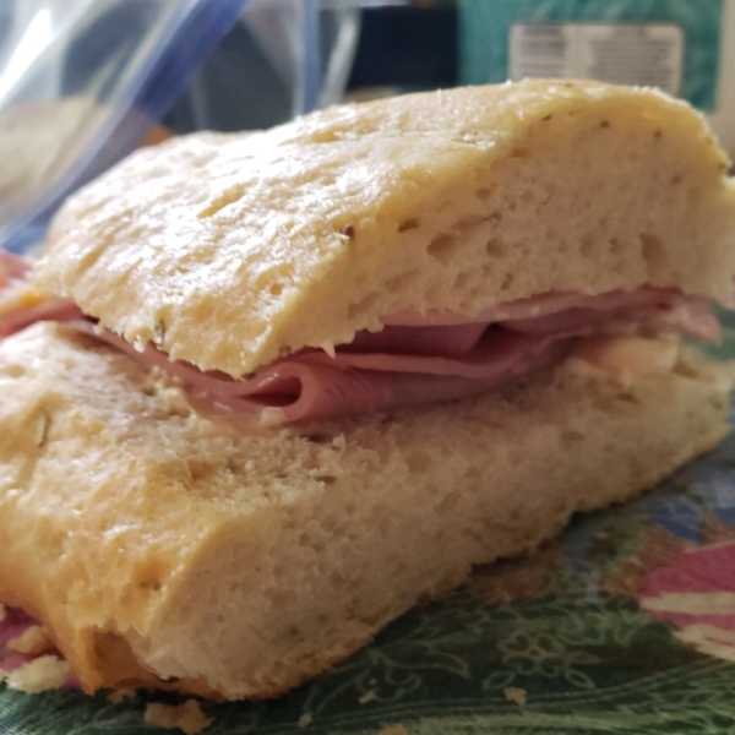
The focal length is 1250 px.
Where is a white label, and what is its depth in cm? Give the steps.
Location: (599, 53)
Edge pixels: (510, 48), (682, 56)
Apparent span = √((682 - 510)² + (56 - 48)²) = 172 px
Physical span ≈ 5.7 cm
Depth = focal length × physical span / apparent span = 1250 × 5.7 / 172 = 41.4 cm
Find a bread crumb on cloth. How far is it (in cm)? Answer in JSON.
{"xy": [32, 641], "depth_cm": 21.9}
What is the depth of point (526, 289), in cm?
24.0
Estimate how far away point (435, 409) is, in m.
0.250
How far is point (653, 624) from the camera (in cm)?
22.4
